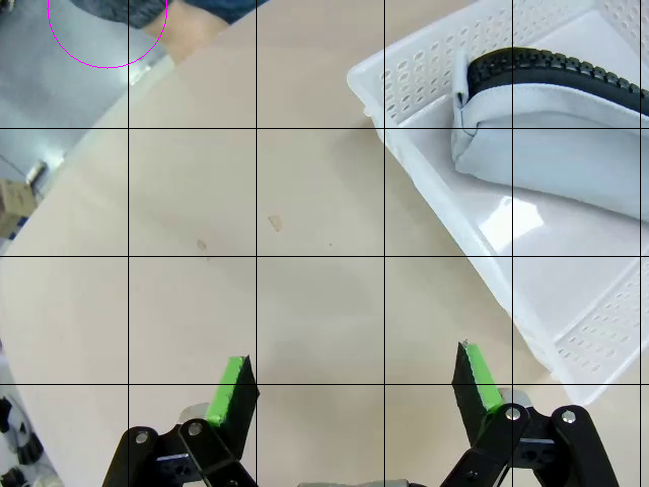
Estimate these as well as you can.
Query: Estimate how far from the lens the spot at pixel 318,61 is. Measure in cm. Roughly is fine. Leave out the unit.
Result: 27
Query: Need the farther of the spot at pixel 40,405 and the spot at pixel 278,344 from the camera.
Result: spot at pixel 40,405
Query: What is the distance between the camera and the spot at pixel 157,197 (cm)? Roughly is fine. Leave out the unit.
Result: 28
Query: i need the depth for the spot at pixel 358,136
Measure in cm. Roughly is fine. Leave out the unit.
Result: 26
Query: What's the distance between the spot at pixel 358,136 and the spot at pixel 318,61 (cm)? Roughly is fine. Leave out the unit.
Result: 8
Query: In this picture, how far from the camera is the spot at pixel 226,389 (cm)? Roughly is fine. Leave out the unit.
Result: 11
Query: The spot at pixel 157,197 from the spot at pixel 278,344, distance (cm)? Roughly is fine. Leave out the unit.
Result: 16
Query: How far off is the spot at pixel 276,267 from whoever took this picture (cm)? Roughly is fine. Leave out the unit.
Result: 26
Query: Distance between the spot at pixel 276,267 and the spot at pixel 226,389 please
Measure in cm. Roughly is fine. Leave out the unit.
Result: 15
